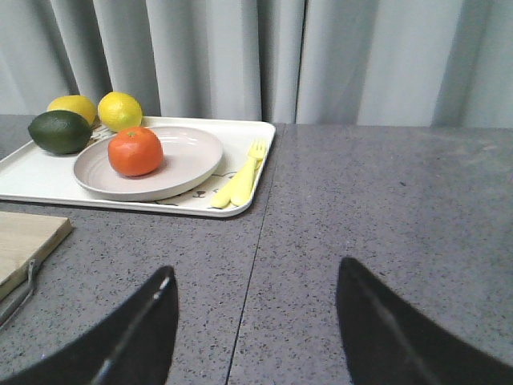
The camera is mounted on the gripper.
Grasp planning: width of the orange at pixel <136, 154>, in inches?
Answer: 3
